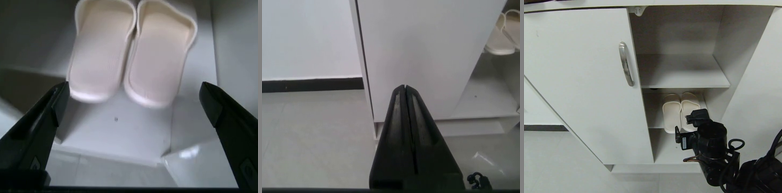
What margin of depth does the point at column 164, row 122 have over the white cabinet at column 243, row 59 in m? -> 0.253
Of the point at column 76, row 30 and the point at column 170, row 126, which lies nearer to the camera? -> point at column 76, row 30
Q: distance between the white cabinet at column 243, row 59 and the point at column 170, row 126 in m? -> 0.278
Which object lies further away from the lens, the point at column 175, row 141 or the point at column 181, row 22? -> point at column 175, row 141
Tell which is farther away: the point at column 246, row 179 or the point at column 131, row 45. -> point at column 131, row 45
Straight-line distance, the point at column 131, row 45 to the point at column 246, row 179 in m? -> 0.207
